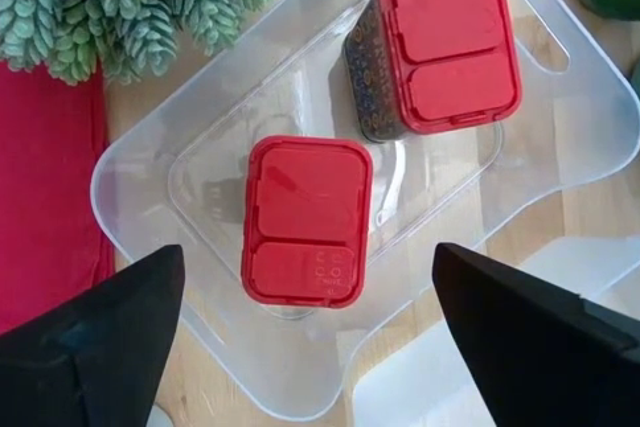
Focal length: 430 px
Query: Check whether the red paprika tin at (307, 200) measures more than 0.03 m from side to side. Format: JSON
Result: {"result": true}
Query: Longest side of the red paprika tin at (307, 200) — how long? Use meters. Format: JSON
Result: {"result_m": 0.067}
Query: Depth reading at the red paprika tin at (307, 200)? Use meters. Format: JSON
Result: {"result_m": 0.165}
